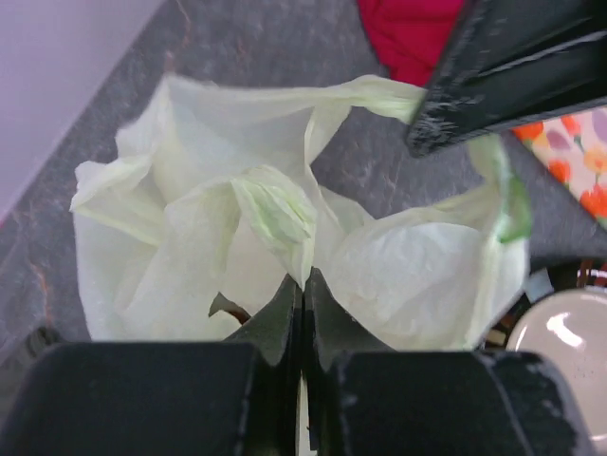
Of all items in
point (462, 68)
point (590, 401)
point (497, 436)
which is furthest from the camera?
point (590, 401)

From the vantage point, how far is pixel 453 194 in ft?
1.27

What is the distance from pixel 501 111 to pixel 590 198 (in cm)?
30.4

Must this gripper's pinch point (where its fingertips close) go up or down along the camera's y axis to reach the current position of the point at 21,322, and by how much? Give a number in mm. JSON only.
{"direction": "down", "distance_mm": 83}

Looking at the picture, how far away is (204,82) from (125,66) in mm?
93

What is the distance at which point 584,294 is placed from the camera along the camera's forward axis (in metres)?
0.36

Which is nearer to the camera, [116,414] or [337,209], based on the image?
[116,414]

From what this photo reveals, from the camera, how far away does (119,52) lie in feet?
1.34

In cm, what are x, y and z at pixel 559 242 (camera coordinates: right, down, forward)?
(25.7, 1.4, 37.8)

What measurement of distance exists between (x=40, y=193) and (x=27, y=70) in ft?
0.44

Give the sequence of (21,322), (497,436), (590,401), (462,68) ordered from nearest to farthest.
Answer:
1. (497,436)
2. (462,68)
3. (590,401)
4. (21,322)

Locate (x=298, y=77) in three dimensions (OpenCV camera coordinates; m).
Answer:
(-0.012, -0.165, 0.402)

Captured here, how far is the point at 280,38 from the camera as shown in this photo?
1.331 feet

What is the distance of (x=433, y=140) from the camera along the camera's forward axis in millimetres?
159

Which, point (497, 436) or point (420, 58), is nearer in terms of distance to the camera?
point (497, 436)

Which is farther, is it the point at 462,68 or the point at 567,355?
the point at 567,355

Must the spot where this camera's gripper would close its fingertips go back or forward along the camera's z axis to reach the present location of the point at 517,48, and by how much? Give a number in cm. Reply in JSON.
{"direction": "back", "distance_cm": 1.9}

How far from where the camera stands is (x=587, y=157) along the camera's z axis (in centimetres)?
36.9

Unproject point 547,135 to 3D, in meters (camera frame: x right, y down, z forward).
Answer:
(0.240, -0.094, 0.370)

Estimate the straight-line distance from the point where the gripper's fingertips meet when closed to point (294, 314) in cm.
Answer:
4.9

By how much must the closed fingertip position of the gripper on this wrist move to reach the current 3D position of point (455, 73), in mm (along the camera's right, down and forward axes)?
(57, -78, -9)

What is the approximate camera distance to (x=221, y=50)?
1.338 feet

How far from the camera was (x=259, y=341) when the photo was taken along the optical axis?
0.08 m

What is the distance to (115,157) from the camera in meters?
0.41

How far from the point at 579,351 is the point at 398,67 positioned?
1.107ft

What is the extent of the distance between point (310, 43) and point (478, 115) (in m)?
0.31

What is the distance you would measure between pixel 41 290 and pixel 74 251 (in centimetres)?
5.6
